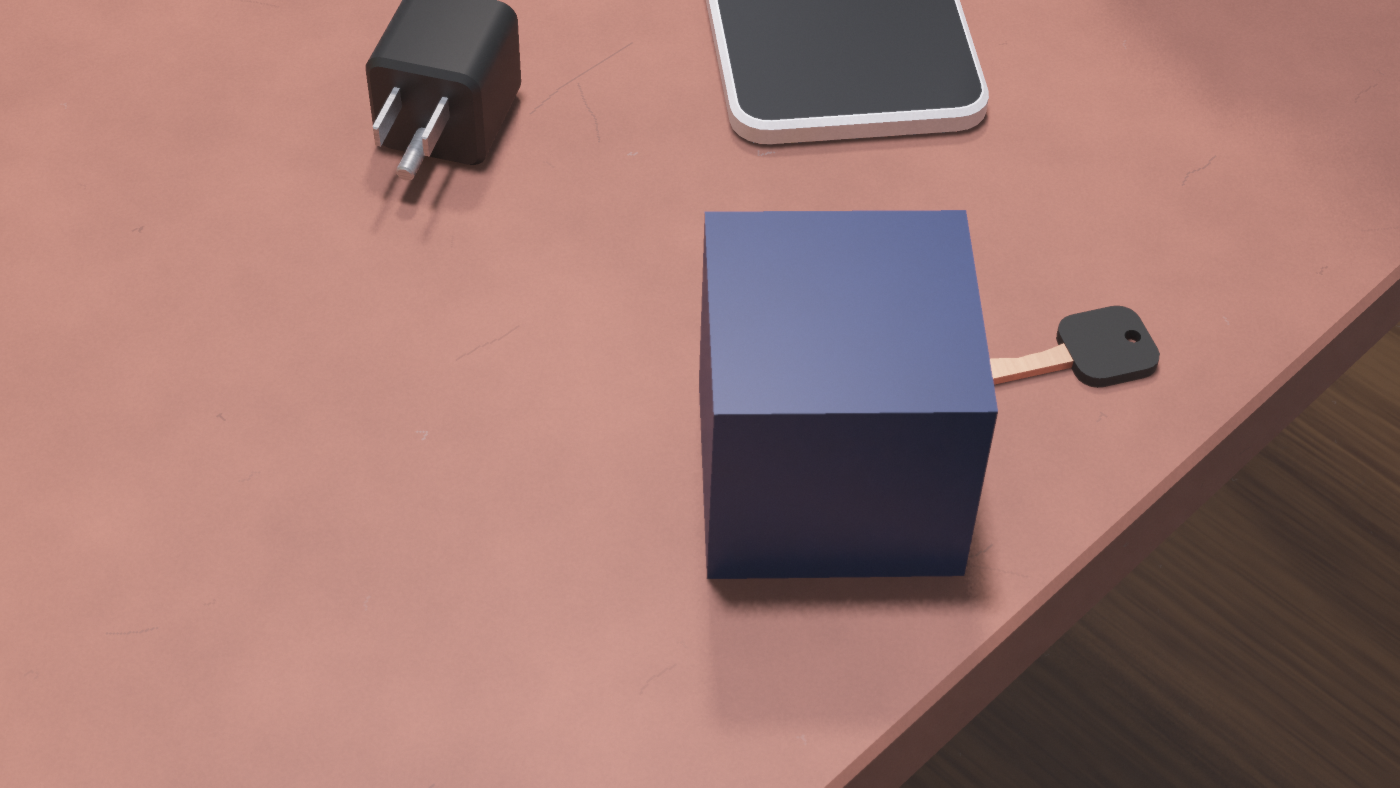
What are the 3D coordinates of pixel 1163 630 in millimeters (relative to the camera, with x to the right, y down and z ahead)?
(282, 144, 1269)

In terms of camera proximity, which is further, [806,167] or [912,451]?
[806,167]

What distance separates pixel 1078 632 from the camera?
1.266 m

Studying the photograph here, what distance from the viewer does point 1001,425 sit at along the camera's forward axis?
48.6 cm

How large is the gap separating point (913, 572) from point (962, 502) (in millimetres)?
26

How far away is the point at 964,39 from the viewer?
1.843ft

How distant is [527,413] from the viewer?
0.485 metres

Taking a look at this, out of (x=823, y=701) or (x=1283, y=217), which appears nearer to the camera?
(x=823, y=701)

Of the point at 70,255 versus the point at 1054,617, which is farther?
the point at 70,255

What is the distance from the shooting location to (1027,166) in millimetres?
542

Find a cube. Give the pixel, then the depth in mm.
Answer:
[842,394], 417 mm

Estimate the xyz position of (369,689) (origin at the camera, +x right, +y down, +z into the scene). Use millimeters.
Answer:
(-69, 62, 436)

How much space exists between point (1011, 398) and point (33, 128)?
0.262 meters

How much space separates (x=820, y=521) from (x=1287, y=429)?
1000 mm

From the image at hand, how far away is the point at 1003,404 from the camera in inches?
19.29

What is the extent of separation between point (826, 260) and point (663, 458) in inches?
2.62

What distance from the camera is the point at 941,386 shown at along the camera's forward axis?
41.9 centimetres

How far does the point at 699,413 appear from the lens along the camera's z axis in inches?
19.14
